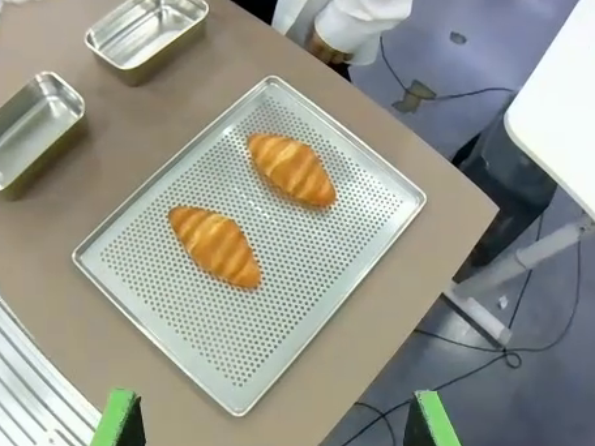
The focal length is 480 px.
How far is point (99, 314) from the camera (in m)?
0.59
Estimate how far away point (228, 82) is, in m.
0.70
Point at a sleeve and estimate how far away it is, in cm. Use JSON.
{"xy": [372, 1], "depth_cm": 67.6}
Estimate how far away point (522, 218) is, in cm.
130.6
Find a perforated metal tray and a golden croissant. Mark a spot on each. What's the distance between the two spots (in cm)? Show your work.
Perforated metal tray: at (232, 339), depth ≈ 59.3 cm
Golden croissant: at (291, 164), depth ≈ 61.5 cm
Difference across the image ≈ 23.8 cm
Depth difference = 61.5 - 59.3 = 2.2 cm
Straight-line distance = √(difference across the image² + depth difference²) = √(23.8² + 2.2²) = 23.9 cm
